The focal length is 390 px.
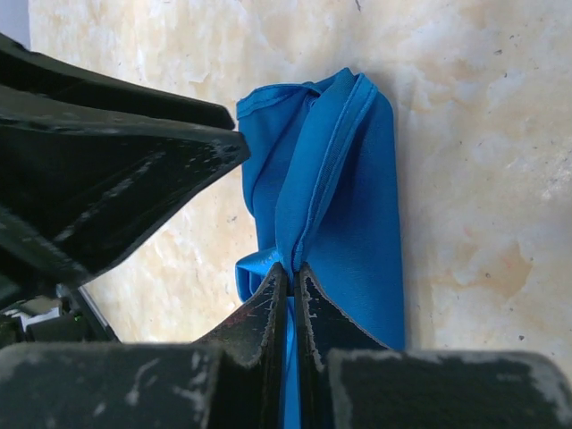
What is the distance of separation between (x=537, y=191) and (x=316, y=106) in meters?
0.08

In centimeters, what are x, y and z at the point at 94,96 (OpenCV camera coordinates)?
(-7.2, -4.4, 14.8)

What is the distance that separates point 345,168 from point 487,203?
0.179ft

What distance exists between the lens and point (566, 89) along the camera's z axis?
11.5 centimetres

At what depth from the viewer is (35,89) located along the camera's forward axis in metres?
0.14

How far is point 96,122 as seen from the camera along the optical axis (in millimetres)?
125

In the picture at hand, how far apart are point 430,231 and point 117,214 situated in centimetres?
12.2

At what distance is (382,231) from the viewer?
158 millimetres

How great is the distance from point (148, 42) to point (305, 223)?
0.25 metres

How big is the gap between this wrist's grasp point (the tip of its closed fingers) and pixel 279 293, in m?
0.04

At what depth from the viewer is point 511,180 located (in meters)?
0.13

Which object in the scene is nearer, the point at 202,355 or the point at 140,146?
the point at 202,355

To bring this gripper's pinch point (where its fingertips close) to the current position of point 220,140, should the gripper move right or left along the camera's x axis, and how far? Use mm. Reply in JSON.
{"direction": "left", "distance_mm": 28}

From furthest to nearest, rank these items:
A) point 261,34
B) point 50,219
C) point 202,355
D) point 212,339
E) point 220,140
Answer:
point 261,34, point 220,140, point 50,219, point 212,339, point 202,355

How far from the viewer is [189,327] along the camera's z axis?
32.1 cm

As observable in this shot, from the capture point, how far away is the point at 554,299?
124mm

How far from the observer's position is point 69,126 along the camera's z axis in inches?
4.68

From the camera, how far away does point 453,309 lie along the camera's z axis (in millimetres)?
151

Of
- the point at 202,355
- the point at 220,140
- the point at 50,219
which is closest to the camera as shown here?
the point at 202,355

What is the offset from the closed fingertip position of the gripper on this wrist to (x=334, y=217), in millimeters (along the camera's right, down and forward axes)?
(18, -20, 12)

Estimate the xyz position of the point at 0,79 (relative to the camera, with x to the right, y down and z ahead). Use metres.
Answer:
(-0.096, -0.046, 0.133)

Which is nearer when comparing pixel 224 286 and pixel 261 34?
pixel 261 34

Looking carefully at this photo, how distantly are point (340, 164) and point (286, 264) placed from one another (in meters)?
0.04

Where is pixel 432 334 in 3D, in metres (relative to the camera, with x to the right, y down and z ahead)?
(0.062, 0.051, 0.159)

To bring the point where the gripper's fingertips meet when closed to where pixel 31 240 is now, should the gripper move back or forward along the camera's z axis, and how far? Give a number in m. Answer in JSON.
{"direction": "back", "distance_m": 0.021}

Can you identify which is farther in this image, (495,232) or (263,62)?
(263,62)

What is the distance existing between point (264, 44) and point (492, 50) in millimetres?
123
